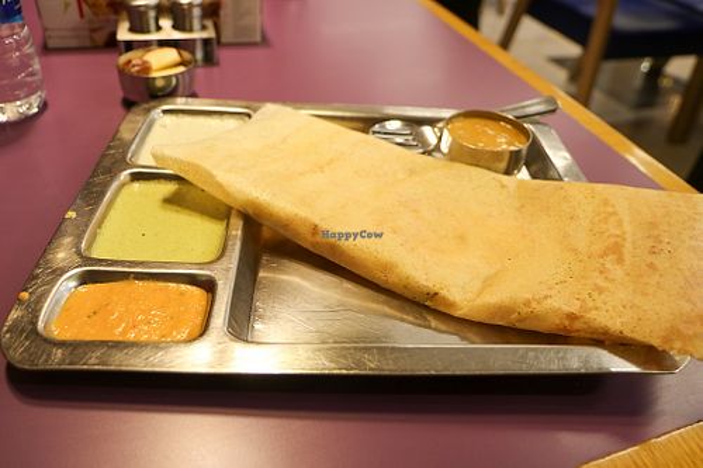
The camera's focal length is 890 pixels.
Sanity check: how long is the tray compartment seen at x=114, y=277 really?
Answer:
102 millimeters
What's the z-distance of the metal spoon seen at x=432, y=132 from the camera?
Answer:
738 millimeters
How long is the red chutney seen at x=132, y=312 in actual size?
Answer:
97 millimeters
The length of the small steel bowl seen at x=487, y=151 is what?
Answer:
65 millimeters
